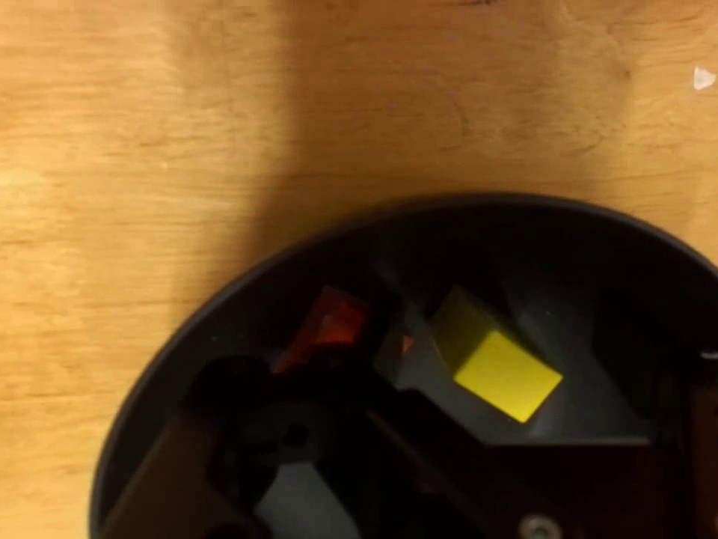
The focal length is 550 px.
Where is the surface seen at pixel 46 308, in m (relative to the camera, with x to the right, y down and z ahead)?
(-0.093, 0.012, 0.174)

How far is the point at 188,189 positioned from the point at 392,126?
0.06m

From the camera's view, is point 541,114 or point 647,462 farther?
point 541,114

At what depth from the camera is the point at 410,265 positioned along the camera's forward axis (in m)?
0.17

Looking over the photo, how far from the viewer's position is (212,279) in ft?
0.57

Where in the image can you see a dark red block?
[329, 321]

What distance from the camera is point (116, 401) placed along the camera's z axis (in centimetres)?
18.7

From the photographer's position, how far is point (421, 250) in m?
0.17

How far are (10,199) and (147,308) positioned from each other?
4.7 centimetres

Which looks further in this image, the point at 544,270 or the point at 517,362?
the point at 544,270

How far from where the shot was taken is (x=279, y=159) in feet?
0.53

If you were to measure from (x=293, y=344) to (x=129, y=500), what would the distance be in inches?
3.23

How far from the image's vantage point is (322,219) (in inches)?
6.71

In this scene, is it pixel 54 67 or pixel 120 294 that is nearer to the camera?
pixel 54 67

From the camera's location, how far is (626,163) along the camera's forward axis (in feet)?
0.56

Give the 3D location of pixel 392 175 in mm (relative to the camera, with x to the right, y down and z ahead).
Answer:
(10, -29, 167)

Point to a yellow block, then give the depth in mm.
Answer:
(509,375), 141 mm

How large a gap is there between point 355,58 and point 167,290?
3.53 inches

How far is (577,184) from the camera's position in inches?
6.76
